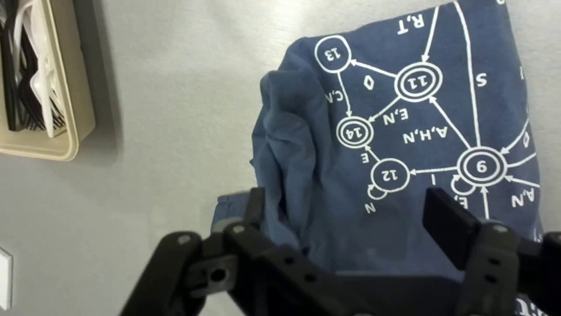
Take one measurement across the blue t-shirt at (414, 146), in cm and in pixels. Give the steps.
Actual size ~ 18.4 cm
Opposite edges: (256, 176), (529, 126)
Size in the image = sqrt((529 - 256)**2 + (176 - 126)**2) = 278 px
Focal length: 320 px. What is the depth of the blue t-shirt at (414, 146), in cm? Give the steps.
Depth = focal length * actual size / size in the image = 320 * 18.4 / 278 = 21.2 cm
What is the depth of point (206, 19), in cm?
28.5
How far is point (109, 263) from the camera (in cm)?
44.1
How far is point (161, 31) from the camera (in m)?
0.305
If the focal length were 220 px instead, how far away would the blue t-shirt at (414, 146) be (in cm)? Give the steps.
Depth = focal length * actual size / size in the image = 220 * 18.4 / 278 = 14.6 cm
